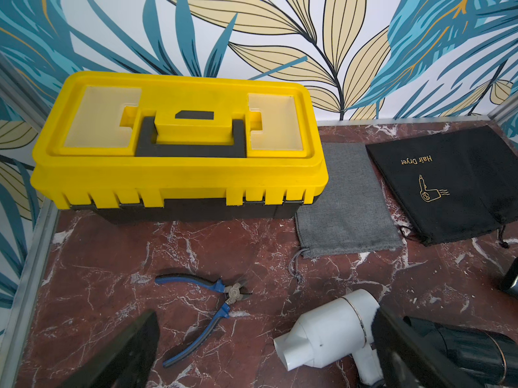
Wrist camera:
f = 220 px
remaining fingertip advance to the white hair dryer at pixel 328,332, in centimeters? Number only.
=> 10.5
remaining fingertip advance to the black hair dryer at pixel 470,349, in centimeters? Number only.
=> 12.4
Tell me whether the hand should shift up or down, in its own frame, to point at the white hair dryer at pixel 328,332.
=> down
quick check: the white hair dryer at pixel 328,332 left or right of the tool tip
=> right
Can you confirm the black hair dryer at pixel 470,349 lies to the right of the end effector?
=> yep
